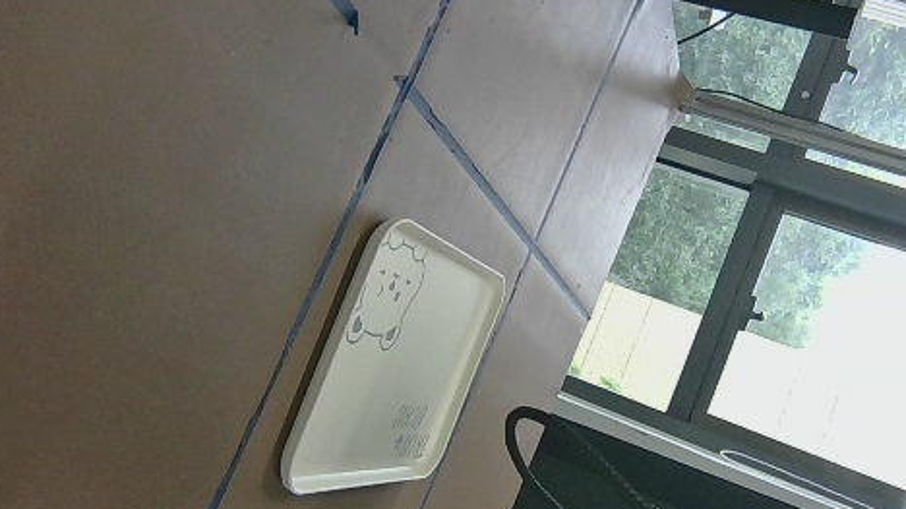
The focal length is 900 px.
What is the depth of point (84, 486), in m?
0.467
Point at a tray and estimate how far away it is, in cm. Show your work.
Position in the image: (419, 310)
Edges: (349, 485), (446, 243)
Apparent span = √((446 − 349)² + (485 − 243)²) = 261 px
True span ≈ 22.4 cm
Distance = focal length × true span ÷ apparent span = 900 × 22.4 ÷ 261 = 77.2 cm
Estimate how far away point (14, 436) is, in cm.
41.1
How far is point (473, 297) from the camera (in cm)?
89.0
